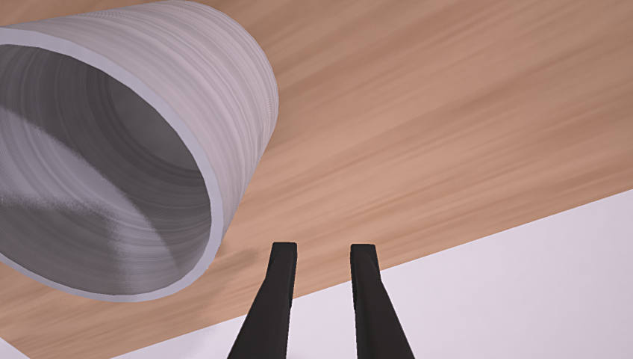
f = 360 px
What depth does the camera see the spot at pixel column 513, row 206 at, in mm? About 174 mm.
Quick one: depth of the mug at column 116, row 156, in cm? The depth is 15.2 cm.
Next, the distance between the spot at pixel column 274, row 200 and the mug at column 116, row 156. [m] About 0.074 m.
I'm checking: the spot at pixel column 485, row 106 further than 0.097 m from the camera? Yep.
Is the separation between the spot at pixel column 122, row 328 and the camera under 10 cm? Nope.
